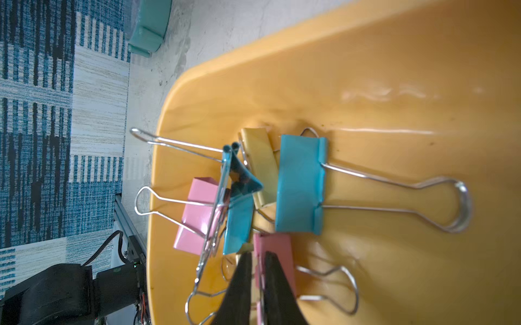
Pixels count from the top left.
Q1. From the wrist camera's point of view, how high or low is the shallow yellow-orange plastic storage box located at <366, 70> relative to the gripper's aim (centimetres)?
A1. Up: 8.6 cm

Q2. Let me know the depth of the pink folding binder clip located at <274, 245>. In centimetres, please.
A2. 10.4 cm

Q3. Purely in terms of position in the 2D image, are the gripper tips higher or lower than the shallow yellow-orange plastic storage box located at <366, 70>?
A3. Lower

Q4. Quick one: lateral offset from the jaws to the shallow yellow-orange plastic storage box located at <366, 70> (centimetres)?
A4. Right: 3.3 cm

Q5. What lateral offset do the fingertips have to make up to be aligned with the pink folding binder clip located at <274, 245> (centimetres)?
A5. Right: 0.9 cm

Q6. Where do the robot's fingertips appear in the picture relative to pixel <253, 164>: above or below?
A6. Below

